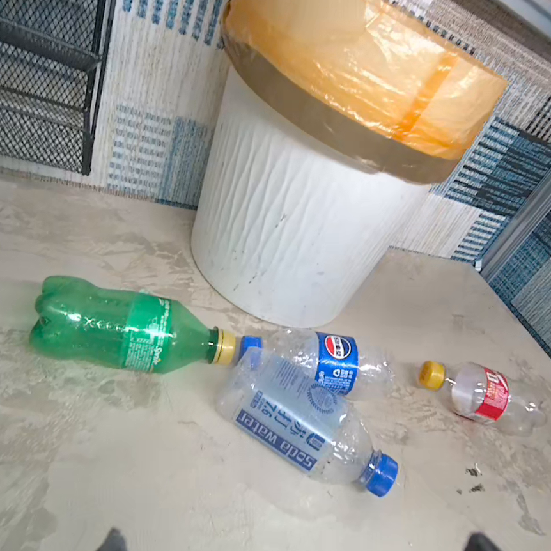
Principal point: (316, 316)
Input: Assuming the axes x forward, y left, z up, what is the location of the blue label in millimeters relative to the camera?
Output: (411, -33, -49)
